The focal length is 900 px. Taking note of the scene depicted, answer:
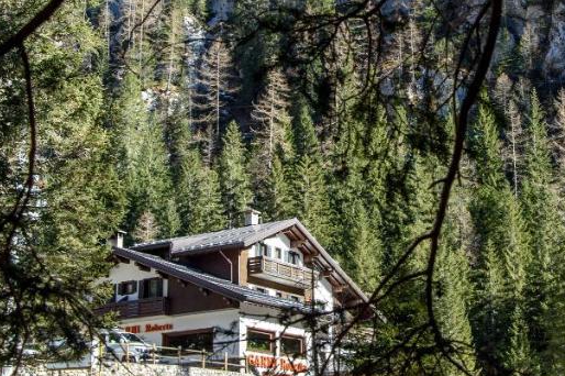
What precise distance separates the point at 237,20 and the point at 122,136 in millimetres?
57597

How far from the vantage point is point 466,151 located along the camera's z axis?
2.89 metres

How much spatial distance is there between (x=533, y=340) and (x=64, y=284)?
1422 inches

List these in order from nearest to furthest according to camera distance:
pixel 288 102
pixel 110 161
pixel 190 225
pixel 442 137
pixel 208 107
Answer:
pixel 442 137 → pixel 288 102 → pixel 110 161 → pixel 190 225 → pixel 208 107

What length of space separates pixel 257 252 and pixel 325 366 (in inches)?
1165

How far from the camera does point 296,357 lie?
2.85 metres

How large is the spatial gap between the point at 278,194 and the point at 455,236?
1067cm

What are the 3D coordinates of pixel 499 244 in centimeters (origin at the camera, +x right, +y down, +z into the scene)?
(1104, 289, 4477)

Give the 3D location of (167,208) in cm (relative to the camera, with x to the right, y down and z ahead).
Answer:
(-655, 112, 5367)

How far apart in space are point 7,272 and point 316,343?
0.92 meters

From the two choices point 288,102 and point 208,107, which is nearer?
point 288,102

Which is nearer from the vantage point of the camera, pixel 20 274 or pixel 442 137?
pixel 20 274

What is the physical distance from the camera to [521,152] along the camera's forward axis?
5899 centimetres

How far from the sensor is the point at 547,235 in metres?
44.3

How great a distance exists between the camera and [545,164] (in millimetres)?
54611

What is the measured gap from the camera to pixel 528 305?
36.4 m

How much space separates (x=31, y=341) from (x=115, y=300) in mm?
26221

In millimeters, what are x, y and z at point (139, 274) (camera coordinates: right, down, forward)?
(-4753, 2874, 31421)

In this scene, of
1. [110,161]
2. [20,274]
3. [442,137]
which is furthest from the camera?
[110,161]

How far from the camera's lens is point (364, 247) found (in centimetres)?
3759

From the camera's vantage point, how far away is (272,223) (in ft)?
107

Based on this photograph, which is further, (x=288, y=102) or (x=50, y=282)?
(x=288, y=102)

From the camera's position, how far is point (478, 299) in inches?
1533
